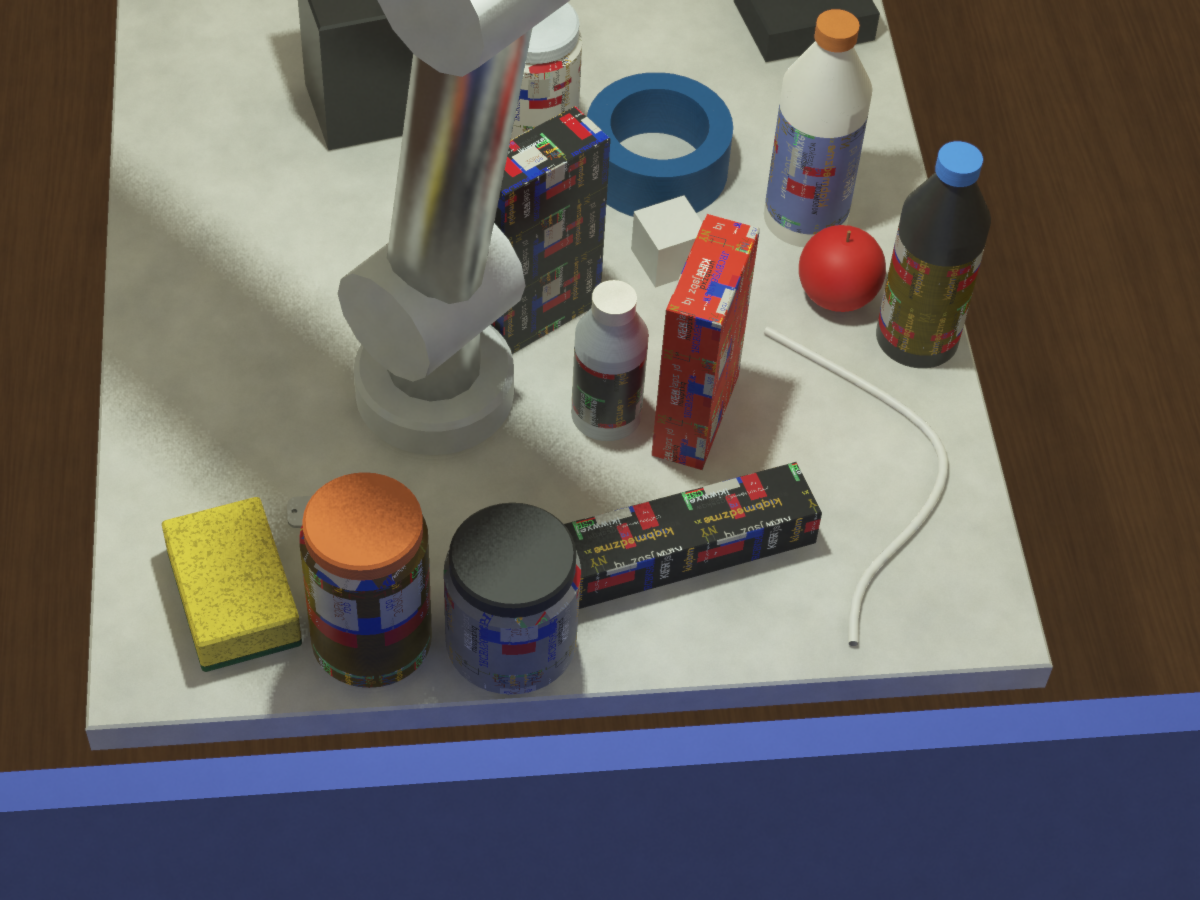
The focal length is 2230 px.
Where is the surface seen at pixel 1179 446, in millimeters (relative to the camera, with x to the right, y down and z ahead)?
(725, -4, 2789)

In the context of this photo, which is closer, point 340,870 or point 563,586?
point 340,870

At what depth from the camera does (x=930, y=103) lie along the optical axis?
123.58 inches

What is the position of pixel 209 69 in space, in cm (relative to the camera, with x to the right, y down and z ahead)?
(-31.3, -30.5, 178.8)

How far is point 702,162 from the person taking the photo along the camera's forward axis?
1682 millimetres

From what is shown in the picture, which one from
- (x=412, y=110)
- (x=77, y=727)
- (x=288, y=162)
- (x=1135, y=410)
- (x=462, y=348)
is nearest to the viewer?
(x=412, y=110)

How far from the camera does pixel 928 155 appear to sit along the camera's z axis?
3077 millimetres

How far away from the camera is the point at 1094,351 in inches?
113.27

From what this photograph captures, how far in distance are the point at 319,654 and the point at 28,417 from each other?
1.413 meters

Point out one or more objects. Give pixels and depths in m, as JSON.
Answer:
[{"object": "bottle", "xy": [609, 364], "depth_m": 1.511}, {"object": "jar", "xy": [366, 579], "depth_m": 1.349}]

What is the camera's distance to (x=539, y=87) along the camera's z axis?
1.634 meters

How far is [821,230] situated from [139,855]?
2.620 feet

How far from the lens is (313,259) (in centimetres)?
167.1

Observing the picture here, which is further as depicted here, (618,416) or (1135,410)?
(1135,410)

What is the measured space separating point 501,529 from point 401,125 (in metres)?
0.464

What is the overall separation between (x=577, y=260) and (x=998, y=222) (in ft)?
5.007

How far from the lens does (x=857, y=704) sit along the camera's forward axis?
2.546m

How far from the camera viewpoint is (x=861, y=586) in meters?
1.507
